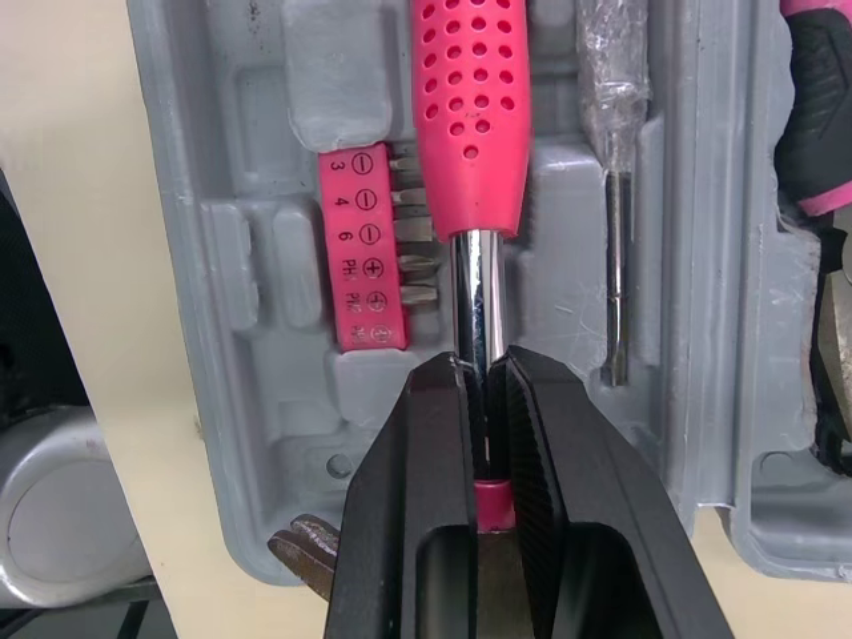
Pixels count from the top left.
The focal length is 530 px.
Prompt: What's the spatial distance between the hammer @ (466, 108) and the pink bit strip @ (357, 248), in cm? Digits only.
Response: 4.1

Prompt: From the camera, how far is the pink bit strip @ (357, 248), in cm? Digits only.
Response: 12.0

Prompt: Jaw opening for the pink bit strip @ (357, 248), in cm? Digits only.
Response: 1.6

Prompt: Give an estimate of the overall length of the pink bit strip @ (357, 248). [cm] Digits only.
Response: 4.6

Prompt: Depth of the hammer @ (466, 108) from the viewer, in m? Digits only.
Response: 0.094

